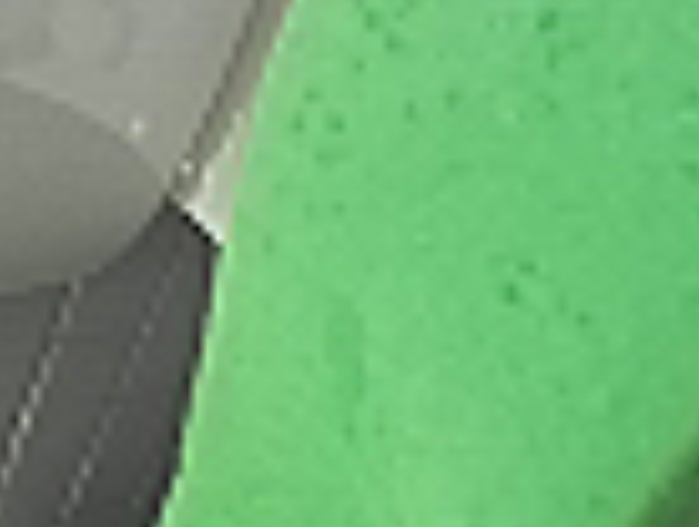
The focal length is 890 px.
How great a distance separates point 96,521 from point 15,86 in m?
0.650

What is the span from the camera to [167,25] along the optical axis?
33.1 centimetres

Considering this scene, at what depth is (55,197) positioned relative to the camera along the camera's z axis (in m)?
0.356

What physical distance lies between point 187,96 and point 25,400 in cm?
43.0

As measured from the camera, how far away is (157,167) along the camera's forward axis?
0.369 meters

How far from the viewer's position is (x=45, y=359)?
0.683m

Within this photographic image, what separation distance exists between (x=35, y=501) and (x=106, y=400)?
0.402 feet

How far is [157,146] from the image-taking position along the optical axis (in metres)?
0.361

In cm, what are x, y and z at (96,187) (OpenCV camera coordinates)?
(-10.2, -3.1, 36.3)

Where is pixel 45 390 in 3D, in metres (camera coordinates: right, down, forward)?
(-0.239, 0.101, 0.705)

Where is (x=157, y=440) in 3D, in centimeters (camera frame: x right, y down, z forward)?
(-18.2, 16.9, 84.3)

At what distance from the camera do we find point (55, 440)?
753 mm

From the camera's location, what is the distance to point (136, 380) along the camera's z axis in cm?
76.9

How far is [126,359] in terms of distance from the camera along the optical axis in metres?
0.741

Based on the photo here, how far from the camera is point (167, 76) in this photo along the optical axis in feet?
1.126
